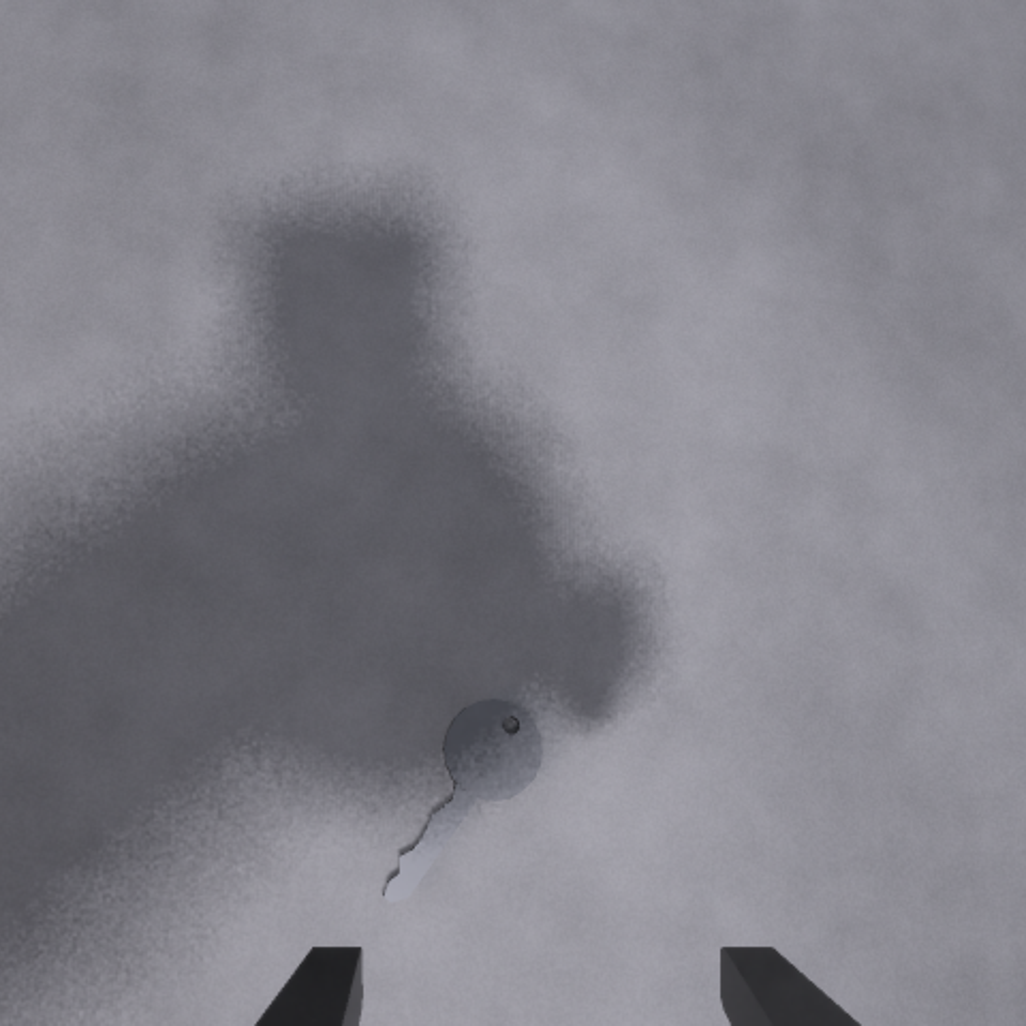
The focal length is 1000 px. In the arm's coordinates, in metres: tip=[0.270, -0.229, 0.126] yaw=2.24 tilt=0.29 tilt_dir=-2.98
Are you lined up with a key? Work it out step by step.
Key: pixel (475, 776)
Going straight down, the gripper lands at: (448, 889)
Offset right in the picture ≈ 0.005 m
Offset up in the picture ≈ 0.024 m
Picture right, in the arm's axes = (cos(yaw), sin(yaw)) = (cos(2.24), sin(2.24)) = (-0.620, 0.784)
Picture up, in the arm's axes = (-sin(yaw), cos(yaw)) = (-0.784, -0.620)
Move = offset right * picture right + offset up * picture up = 0.005 * (-0.620, 0.784) + 0.024 * (-0.784, -0.620) = (-0.022, -0.011) m
Target = tip + move = (0.270, -0.229) + (-0.022, -0.011) = (0.248, -0.240) m
Length of the move = sqrt((-0.022)^2 + (-0.011)^2) = 0.025 m
Lined up (within 0.02 m)? 0.025 >= 0.02, so no
